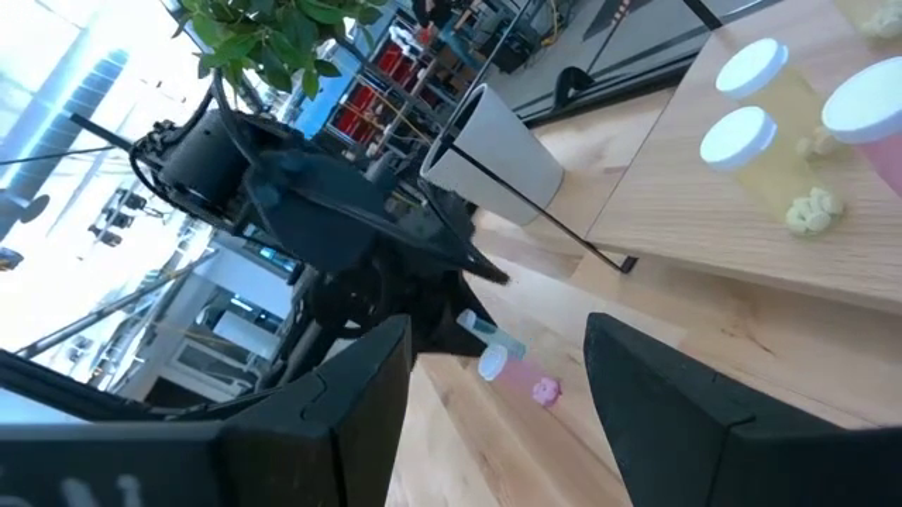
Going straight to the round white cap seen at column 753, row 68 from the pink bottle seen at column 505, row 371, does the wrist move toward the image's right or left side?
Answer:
right
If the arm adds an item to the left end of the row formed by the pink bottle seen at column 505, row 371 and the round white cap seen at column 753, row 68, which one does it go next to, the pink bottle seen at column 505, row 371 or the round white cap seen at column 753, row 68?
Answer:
the pink bottle
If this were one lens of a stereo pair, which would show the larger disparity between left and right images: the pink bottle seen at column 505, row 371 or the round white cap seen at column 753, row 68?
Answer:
the round white cap
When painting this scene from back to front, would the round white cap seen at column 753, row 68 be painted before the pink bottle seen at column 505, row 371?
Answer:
no
